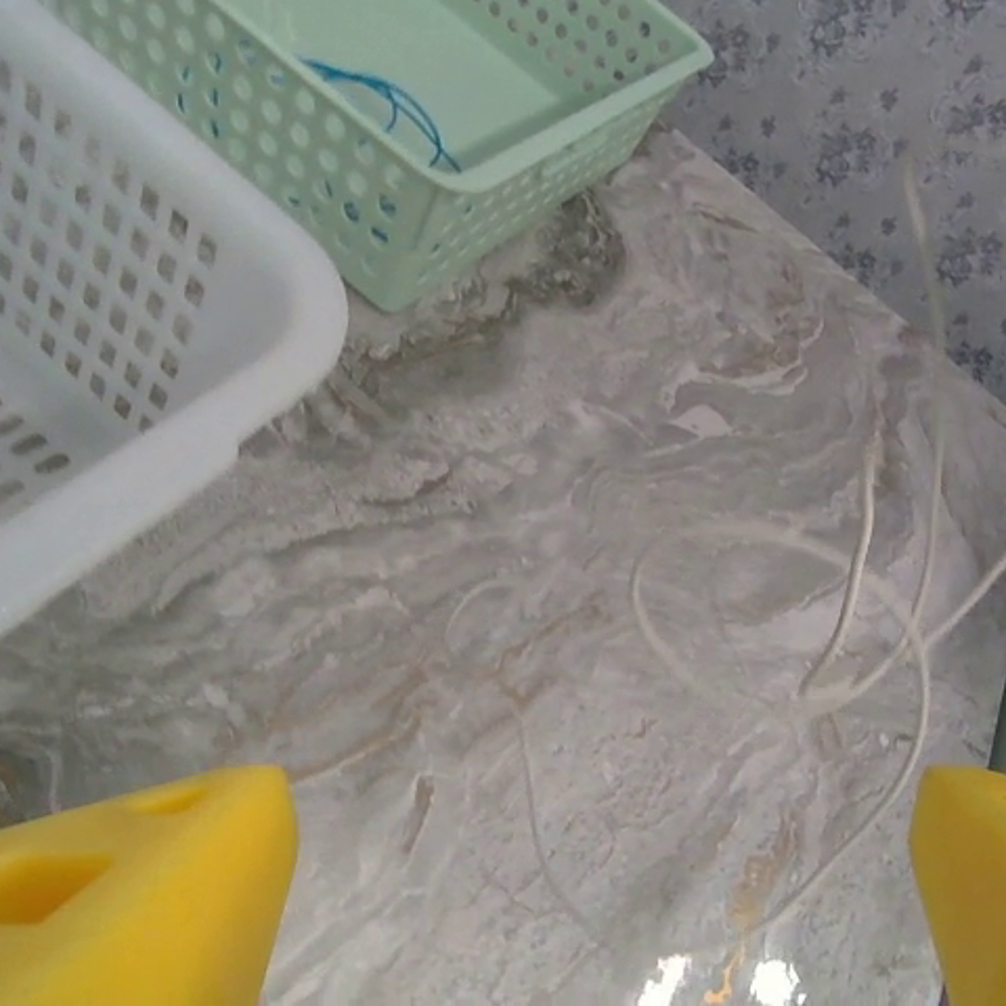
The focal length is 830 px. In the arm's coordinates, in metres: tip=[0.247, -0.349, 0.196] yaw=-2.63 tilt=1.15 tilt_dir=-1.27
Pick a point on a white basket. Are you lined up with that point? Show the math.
White basket: at (158, 313)
Going straight down, the gripper lands at: (334, 993)
Offset right in the picture ~ -0.093 m
Offset up in the picture ~ 0.158 m
Picture right, in the arm's axes = (cos(yaw), sin(yaw)) = (cos(-2.63), sin(-2.63)) = (-0.872, -0.490)
Picture up, in the arm's axes = (-sin(yaw), cos(yaw)) = (0.490, -0.872)
Move = offset right * picture right + offset up * picture up = -0.093 * (-0.872, -0.490) + 0.158 * (0.490, -0.872) = (0.159, -0.092) m
Goal = tip + move = (0.247, -0.349) + (0.159, -0.092) = (0.406, -0.441) m
Distance to move = sqrt(0.159**2 + (-0.092)**2) = 0.184 m
Lined up (within 0.02 m)? 0.184 >= 0.02, so no
